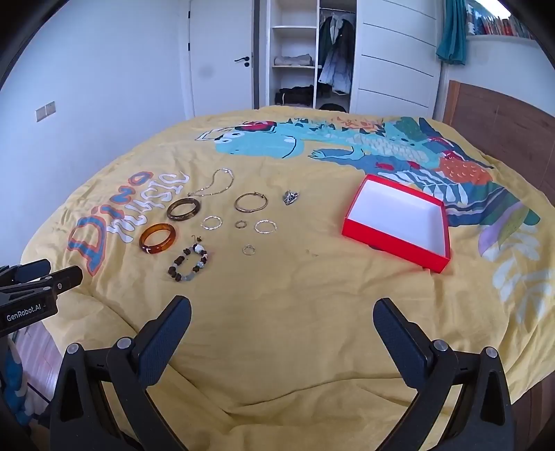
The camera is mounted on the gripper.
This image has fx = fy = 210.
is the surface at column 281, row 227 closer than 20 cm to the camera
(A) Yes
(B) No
B
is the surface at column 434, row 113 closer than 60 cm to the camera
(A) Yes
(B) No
B
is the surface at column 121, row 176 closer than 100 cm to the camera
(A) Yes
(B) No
A
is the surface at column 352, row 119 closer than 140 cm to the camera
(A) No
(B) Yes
B
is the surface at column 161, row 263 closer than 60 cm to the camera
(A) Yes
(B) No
A
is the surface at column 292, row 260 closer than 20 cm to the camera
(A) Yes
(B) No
B
